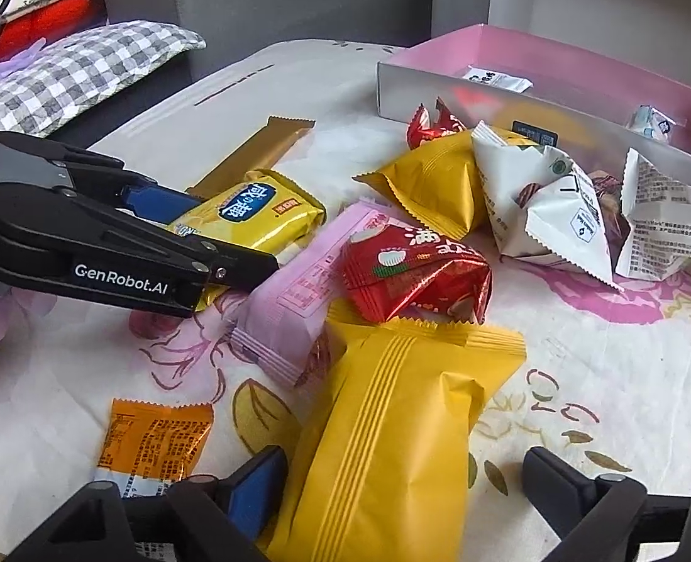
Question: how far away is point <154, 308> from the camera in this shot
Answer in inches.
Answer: 6.2 in

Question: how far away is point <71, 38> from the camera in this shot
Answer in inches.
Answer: 18.9 in

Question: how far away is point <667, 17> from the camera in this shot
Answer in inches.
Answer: 32.9 in

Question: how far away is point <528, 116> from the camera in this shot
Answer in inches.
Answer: 11.1 in

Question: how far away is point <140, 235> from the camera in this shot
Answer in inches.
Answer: 6.1 in

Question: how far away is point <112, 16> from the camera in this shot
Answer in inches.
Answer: 22.4 in

